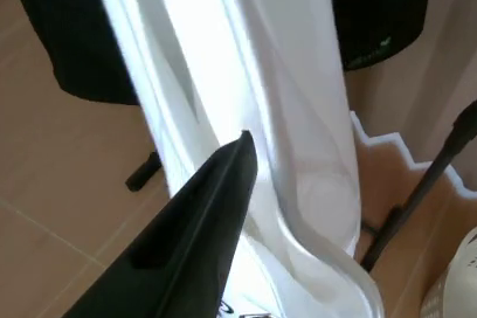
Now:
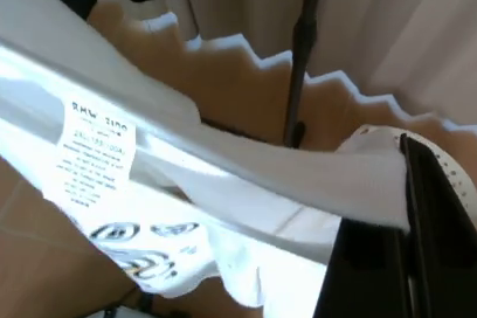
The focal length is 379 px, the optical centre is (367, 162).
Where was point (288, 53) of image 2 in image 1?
[395, 135]
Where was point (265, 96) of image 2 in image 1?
[366, 174]
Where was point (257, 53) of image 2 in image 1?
[368, 132]
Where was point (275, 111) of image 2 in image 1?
[373, 191]
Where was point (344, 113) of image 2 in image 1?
[443, 205]
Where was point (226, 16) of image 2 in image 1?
[345, 94]
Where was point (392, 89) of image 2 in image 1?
out of view
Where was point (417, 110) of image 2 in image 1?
out of view
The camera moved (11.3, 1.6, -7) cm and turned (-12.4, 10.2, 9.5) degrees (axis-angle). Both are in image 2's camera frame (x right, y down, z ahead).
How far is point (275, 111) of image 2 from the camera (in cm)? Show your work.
Same point in image 1: (373, 191)
Lens distortion: small
With the camera's turn undone = (373, 191) rotated by (12.4, -10.2, -9.5) degrees = (303, 113)
Shift in x = 303 - 275 = 28 px
Pixels from centre = 303 - 367 = -64 px
Depth = (focal length · move right - pixels from centre · move ahead) / shift = (379 · 11.3 - (-64) · (-7)) / 28 = (4282.7 - 448) / 28 = 3834.7 / 28 = 137.0 cm
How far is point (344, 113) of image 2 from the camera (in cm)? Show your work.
Same point in image 1: (443, 205)
Lens distortion: small
With the camera's turn undone = (443, 205) rotated by (12.4, -10.2, -9.5) degrees = (374, 115)
Shift in x = 374 - 344 = 30 px
Pixels from centre = 374 - 367 = 7 px
Depth = (focal length · move right - pixels from centre · move ahead) / shift = (379 · 11.3 - 7 · (-7)) / 30 = (4282.7 - (-49)) / 30 = 4331.7 / 30 = 144.4 cm
